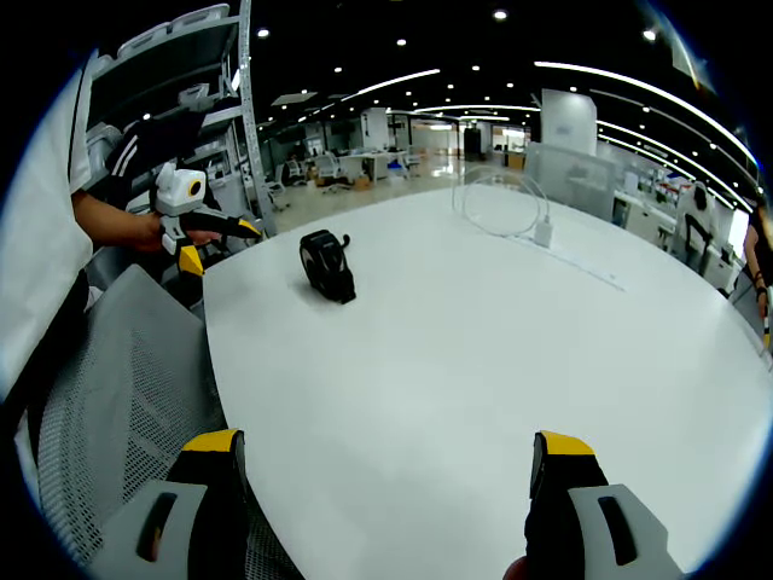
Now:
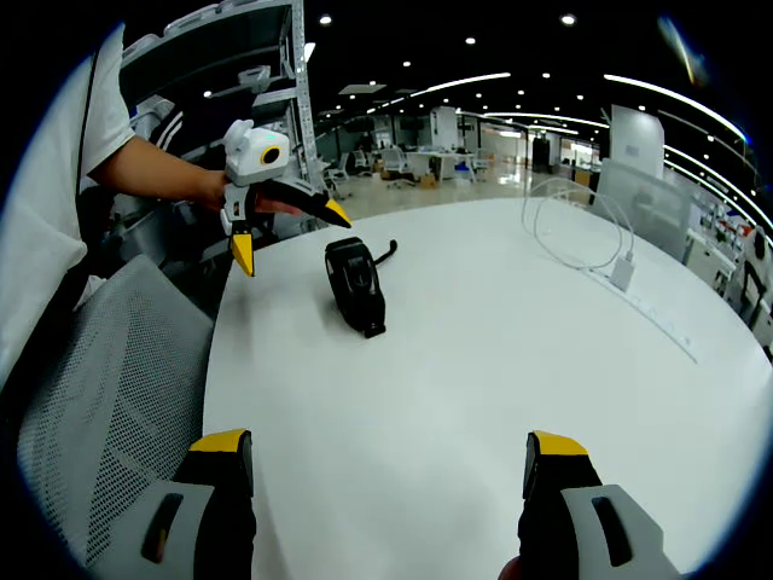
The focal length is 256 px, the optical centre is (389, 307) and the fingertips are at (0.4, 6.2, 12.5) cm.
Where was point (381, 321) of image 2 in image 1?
[352, 289]
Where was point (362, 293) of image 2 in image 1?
[335, 270]
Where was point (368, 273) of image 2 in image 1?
[339, 254]
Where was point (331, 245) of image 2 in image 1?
[306, 237]
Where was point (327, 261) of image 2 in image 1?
[303, 250]
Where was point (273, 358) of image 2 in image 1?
[269, 333]
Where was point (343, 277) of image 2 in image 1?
[320, 259]
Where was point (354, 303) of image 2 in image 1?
[329, 279]
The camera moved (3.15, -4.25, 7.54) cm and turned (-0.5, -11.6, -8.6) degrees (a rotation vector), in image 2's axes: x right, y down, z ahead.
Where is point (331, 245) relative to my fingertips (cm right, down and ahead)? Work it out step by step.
In image 1: (306, 237)
Lens distortion: too large to triangulate
Depth by eye ~ 26.9 cm
Right of the camera ~ -6.4 cm
Down from the camera ~ -6.7 cm
From the fingertips = (right, down, depth) - fingertips = (-6.4, -6.7, 26.9) - (0.4, 6.2, 12.5) = (-6.8, -12.9, 14.4) cm
If I closed now, would that point be between the fingertips? no
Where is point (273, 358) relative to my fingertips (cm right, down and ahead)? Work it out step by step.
In image 1: (269, 333)
Lens distortion: small
Without the rotation = (269, 333) rotated by (0.5, 11.6, 8.6) degrees = (325, 316)
Shift in x = 325 - 273 = 52 px
Pixels from centre = 325 - 389 = -64 px
Depth = (focal length * move right - pixels from centre * move ahead) / shift = (256 * 3.15 - (-64) * 7.54) / 52 = (806.4 - (-482.56)) / 52 = 1288.96 / 52 = 24.8 cm
Right of the camera ~ -12.3 cm
Down from the camera ~ 5.3 cm
From the fingertips = (right, down, depth) - fingertips = (-12.3, 5.3, 24.8) - (0.4, 6.2, 12.5) = (-12.7, -0.9, 12.3) cm
If I closed now, would that point be between the fingertips? no
